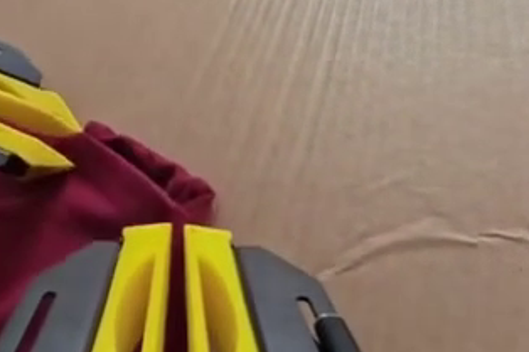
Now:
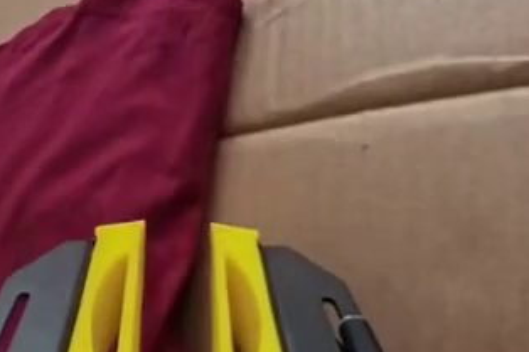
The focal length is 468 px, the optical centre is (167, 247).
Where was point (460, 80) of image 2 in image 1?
out of view
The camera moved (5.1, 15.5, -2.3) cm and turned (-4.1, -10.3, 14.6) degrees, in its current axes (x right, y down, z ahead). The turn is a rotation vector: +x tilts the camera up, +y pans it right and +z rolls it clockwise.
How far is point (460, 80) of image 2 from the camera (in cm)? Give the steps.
Same point in image 1: out of view, so can't triangulate
Depth ≈ 22.1 cm
